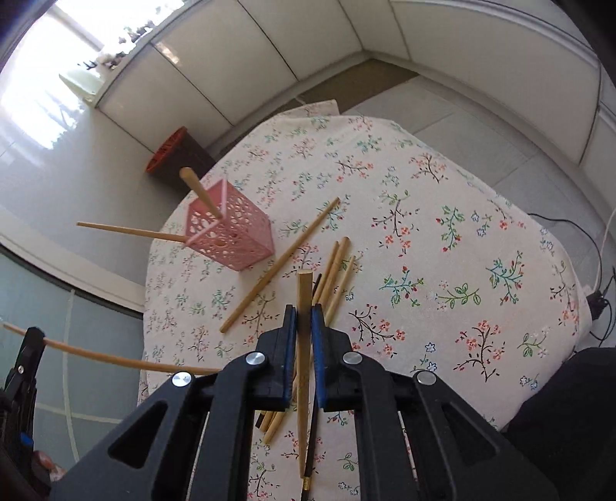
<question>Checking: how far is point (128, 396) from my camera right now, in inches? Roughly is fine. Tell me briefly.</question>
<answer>12 in from the camera.</answer>
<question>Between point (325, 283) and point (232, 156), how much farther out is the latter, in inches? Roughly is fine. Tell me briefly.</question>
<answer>8 in more distance.</answer>
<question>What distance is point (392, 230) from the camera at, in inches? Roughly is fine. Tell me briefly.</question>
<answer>10 in, roughly.</answer>
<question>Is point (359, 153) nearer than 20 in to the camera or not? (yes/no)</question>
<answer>Yes</answer>
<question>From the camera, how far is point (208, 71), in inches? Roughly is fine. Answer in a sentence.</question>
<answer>Point (208, 71) sits about 30 in away.</answer>
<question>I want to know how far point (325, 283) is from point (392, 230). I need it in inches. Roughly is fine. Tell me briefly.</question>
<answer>roughly 4 in</answer>
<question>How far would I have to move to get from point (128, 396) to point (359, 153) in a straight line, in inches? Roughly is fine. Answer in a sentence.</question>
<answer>I get 24 in.</answer>
